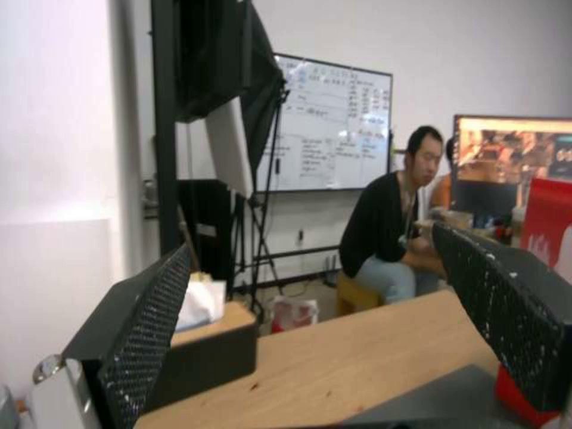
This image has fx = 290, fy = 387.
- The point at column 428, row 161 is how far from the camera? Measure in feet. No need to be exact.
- around 5 ft
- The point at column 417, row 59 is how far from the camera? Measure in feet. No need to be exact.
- around 10 ft
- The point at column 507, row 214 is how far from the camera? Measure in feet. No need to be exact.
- around 4 ft
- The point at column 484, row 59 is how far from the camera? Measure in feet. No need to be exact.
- around 11 ft
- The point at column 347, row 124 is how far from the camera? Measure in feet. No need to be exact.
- around 9 ft
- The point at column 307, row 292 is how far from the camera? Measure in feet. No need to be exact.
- around 9 ft
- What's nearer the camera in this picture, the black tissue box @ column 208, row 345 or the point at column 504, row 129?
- the black tissue box @ column 208, row 345
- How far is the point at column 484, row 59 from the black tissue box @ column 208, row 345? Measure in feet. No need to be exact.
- around 13 ft
